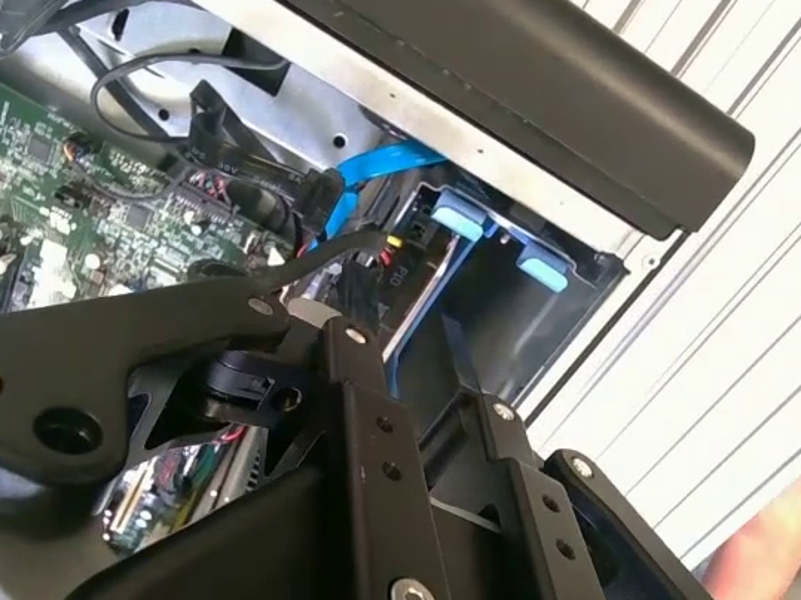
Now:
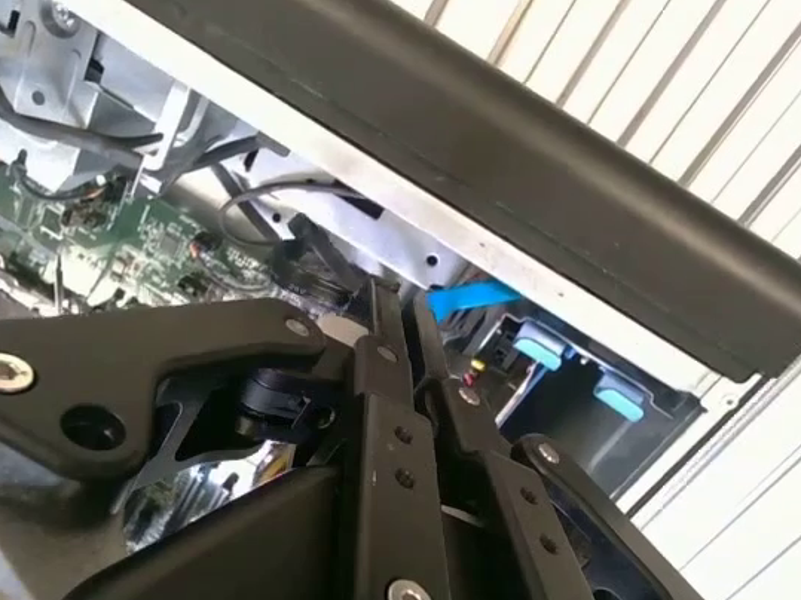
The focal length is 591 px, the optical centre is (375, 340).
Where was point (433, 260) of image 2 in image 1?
[340, 141]
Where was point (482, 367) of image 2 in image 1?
[399, 243]
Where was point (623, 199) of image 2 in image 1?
[544, 37]
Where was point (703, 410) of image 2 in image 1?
[626, 272]
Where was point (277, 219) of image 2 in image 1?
[164, 116]
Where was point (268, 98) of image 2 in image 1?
out of view
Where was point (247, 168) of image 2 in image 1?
[116, 36]
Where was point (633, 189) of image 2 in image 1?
[555, 25]
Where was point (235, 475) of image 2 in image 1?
hidden
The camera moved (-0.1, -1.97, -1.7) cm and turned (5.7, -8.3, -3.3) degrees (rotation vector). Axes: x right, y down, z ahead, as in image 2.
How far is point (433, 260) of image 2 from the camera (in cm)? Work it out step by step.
Match in image 1: (340, 141)
Lens distortion: small
Without the rotation = (340, 141) rotated by (-5.7, 8.3, 3.3) degrees = (435, 205)
Disparity in y = 205 - 260 = -55 px
Pixels from centre = 205 - 340 = -135 px
Depth = (focal length * move down - pixels from centre * move ahead) / disparity = (591 * (-1.97) - (-135) * (-1.7)) / (-55) = (-1164.27 - 229.5) / (-55) = -1393.77 / (-55) = 25.3 cm
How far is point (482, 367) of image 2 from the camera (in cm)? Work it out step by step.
Match in image 1: (399, 243)
Lens distortion: small
Without the rotation = (399, 243) rotated by (-5.7, 8.3, 3.3) degrees = (489, 306)
Disparity in y = 306 - 367 = -61 px
Pixels from centre = 306 - 340 = -34 px
Depth = (focal length * move down - pixels from centre * move ahead) / disparity = (591 * (-1.97) - (-34) * (-1.7)) / (-61) = (-1164.27 - 57.8) / (-61) = -1222.07 / (-61) = 20.0 cm
